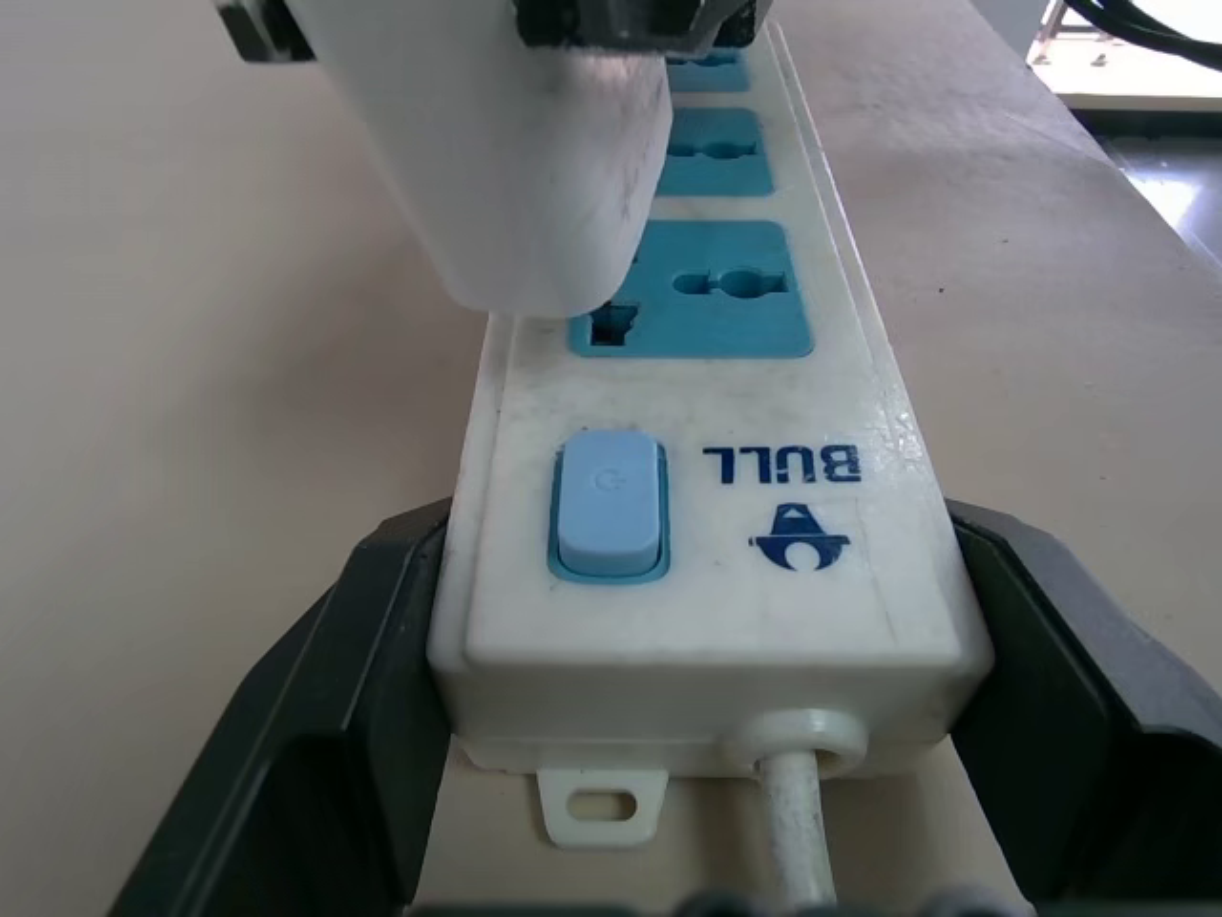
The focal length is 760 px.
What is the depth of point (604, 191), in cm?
8.0
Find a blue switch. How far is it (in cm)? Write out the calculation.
Position in the image: (606, 505)
Endpoints: (550, 507), (667, 507)
Apparent size = 667 - 550 = 117 px
Actual size ~ 1.3 cm
Depth = focal length * actual size / apparent size = 760 * 1.3 / 117 = 8.4 cm
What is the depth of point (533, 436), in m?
0.094
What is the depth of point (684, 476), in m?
0.090
